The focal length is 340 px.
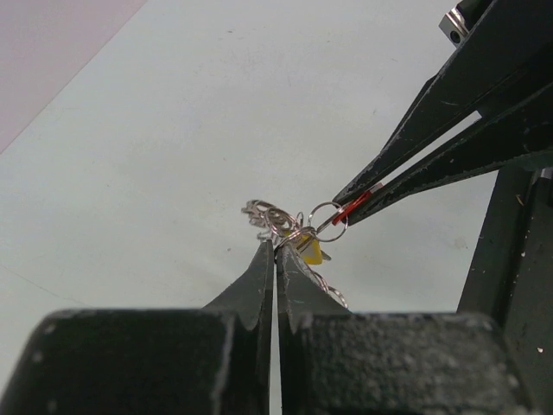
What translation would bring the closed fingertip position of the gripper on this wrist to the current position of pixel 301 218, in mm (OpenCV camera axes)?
(27, -8, 249)

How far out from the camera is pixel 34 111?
0.582 meters

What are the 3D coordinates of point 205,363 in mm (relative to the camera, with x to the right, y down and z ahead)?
(-7, 14, 32)

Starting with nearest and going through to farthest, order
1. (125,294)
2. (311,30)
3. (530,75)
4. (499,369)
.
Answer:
(499,369) → (530,75) → (125,294) → (311,30)

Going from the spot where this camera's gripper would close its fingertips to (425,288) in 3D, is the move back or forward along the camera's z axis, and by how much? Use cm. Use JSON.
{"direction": "forward", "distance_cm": 19.4}

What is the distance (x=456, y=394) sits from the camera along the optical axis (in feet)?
0.098

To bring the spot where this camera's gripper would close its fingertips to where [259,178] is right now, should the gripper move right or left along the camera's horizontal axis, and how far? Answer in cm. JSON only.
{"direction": "left", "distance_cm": 2.4}

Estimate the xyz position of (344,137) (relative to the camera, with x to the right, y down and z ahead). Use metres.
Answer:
(0.086, -0.096, 0.447)

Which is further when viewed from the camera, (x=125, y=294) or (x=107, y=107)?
(x=107, y=107)

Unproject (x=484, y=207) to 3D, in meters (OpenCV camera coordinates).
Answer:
(0.227, -0.003, 0.370)

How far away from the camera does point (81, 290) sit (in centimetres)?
41.2

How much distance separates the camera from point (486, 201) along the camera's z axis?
14.68 inches

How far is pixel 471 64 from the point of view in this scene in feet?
0.334

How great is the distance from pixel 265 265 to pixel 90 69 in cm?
67.2

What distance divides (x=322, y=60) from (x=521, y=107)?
0.467m

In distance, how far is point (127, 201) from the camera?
0.465 metres

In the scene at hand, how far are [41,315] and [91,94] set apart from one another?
0.378 m

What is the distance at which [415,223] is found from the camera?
0.376 meters

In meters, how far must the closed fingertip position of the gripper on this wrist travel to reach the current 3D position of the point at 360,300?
0.230

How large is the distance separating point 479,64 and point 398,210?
29.9 centimetres

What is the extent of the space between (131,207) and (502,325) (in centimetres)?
44.9

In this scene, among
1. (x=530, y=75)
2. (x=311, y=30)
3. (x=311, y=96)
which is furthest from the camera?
(x=311, y=30)

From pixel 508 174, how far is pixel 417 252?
149mm

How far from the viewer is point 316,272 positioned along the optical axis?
0.357m

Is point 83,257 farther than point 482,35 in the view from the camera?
Yes

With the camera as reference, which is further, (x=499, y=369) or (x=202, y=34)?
(x=202, y=34)

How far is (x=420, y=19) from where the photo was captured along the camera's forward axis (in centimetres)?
52.6
